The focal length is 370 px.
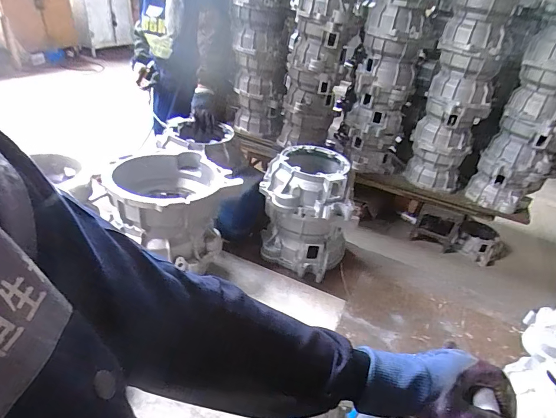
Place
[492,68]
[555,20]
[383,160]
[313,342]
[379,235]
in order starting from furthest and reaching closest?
[379,235]
[383,160]
[492,68]
[555,20]
[313,342]

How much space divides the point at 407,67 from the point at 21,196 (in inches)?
81.09

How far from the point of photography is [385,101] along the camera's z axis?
6.651 ft

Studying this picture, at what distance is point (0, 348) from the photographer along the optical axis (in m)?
0.165

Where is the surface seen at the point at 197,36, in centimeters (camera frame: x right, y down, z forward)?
(-30.5, -65.1, 152.8)

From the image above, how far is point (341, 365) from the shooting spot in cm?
35.1

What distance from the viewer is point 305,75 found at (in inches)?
87.72

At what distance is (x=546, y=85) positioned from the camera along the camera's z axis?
1669 mm

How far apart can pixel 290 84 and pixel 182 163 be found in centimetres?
130.3

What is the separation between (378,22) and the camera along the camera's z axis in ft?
6.365

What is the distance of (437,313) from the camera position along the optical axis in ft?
4.129

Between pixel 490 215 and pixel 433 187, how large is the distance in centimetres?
34.3

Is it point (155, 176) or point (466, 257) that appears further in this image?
point (466, 257)

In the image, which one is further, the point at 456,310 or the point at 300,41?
the point at 300,41

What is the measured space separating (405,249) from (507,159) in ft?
2.556

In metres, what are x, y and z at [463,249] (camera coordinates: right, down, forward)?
(1.151, 0.254, 2.245)

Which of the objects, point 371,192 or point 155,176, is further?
point 371,192

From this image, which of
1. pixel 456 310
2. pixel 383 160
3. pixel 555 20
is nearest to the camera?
pixel 456 310

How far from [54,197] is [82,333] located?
0.081 metres

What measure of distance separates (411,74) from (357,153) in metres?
0.499

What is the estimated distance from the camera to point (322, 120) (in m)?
2.233

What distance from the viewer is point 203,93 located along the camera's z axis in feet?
5.304

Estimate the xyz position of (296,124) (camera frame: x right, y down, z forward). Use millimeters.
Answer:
(120, -510, 2361)
